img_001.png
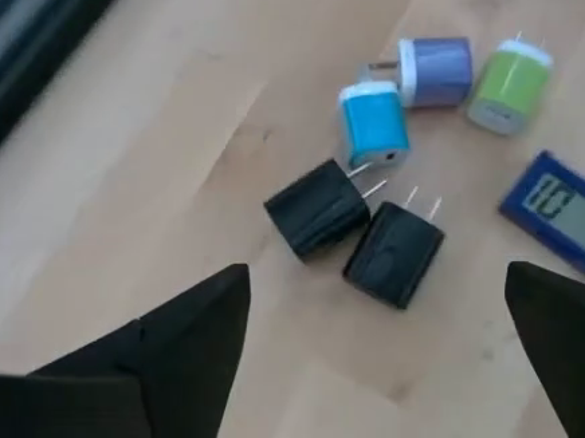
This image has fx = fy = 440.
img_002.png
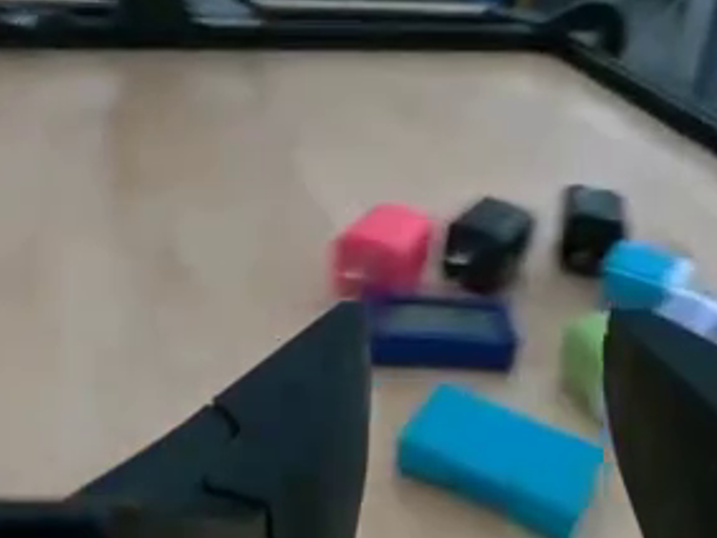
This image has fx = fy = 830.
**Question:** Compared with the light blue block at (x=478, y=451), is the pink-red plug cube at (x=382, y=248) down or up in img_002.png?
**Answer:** Up.

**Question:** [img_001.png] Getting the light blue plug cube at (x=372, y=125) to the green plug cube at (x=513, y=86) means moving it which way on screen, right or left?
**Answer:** Right.

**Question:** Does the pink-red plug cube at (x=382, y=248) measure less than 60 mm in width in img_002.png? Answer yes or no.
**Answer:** Yes.

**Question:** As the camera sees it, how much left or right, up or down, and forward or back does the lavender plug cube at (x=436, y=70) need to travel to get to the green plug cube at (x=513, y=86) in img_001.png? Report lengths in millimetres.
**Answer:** Right: 35 mm / down: 9 mm / back: 4 mm.

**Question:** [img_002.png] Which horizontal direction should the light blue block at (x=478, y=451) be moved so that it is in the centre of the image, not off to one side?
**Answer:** Left.

